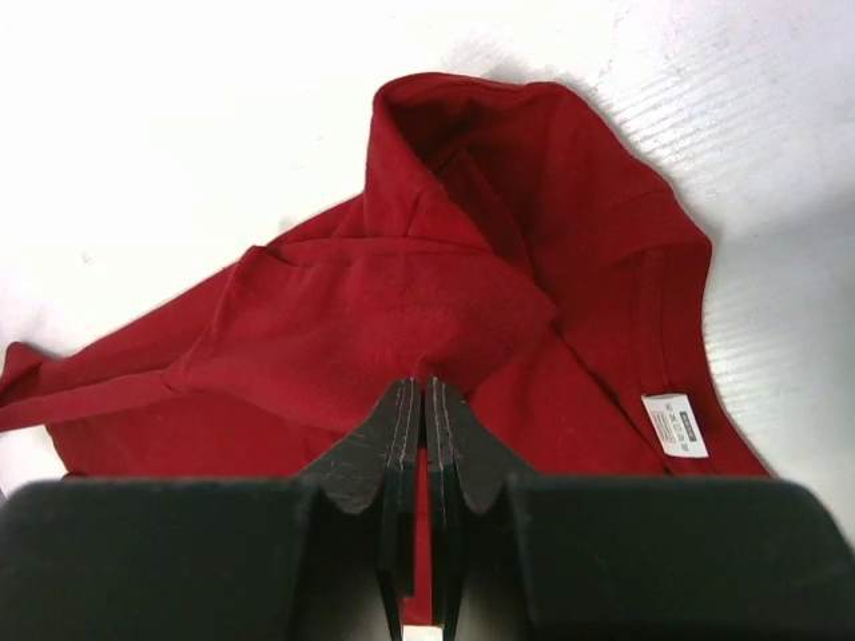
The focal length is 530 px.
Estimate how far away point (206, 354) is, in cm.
28.1
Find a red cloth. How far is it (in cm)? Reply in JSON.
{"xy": [536, 192], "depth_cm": 21.0}
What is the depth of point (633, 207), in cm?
19.1
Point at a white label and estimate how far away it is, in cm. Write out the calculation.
Location: (669, 410)
Edge pixels: (663, 394), (687, 457)
Span in pixels = sqrt((687 - 663)**2 + (457 - 394)**2) = 67 px
True span ~ 2.7 cm
Depth = focal length * true span / span in pixels = 530 * 2.7 / 67 = 21.4 cm
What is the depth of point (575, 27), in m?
0.19
